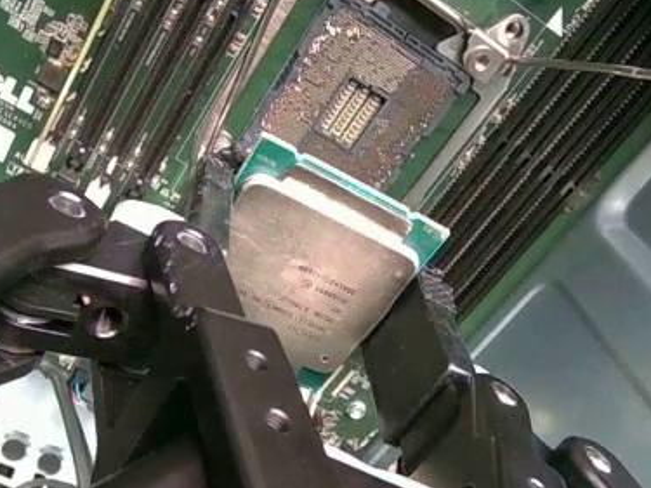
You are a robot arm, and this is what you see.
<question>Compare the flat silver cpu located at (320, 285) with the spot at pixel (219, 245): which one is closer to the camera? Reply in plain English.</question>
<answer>In the comparison between the flat silver cpu located at (320, 285) and the spot at pixel (219, 245), the closer to the camera is the spot at pixel (219, 245).</answer>
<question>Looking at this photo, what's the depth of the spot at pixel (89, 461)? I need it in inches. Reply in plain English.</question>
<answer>The camera is separated from the spot at pixel (89, 461) by 8.8 inches.</answer>
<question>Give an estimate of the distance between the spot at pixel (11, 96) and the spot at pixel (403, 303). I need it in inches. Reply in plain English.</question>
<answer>distance from the spot at pixel (11, 96) to the spot at pixel (403, 303) is roughly 5.7 inches</answer>
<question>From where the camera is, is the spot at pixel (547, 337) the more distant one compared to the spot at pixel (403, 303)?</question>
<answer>yes</answer>
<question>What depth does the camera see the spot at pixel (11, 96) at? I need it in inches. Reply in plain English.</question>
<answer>By my estimate, the spot at pixel (11, 96) is 8.3 inches from the camera.</answer>
